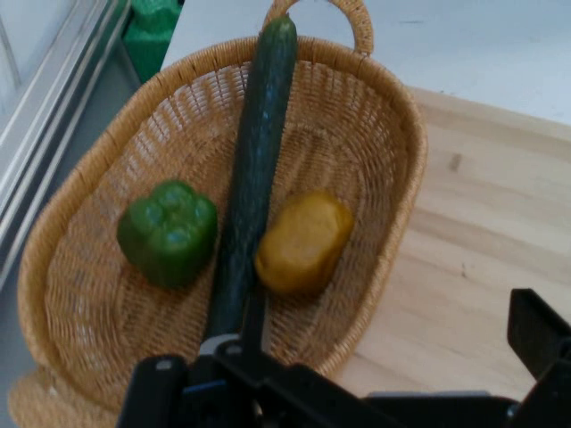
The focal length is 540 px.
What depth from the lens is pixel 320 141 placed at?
519mm

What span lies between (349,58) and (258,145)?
121mm

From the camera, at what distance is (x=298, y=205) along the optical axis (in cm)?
41.4

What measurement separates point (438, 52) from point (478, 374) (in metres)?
0.368

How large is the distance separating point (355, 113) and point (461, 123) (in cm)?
10.6

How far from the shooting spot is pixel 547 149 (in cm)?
49.8

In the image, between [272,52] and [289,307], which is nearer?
[289,307]

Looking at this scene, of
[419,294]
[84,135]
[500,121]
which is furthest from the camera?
[84,135]

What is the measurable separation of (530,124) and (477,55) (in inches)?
4.83

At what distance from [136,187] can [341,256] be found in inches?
7.70

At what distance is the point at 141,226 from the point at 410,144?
0.716 ft

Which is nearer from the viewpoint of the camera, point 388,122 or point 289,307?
point 289,307

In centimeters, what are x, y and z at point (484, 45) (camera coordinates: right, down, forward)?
(22.1, -18.7, 60.5)

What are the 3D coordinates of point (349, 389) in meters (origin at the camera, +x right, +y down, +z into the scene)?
(0.047, 0.130, 0.401)

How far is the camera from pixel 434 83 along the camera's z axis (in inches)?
22.93

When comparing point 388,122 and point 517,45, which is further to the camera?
point 517,45

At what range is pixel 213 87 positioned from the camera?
52.3cm

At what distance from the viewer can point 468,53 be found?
0.602 m

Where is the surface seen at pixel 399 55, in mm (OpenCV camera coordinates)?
(128, -179, 614)

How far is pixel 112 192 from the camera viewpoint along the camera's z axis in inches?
18.56

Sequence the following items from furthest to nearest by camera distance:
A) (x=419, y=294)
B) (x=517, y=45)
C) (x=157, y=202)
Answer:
(x=517, y=45) → (x=419, y=294) → (x=157, y=202)

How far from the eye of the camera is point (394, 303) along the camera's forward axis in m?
0.432

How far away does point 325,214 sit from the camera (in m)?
0.410
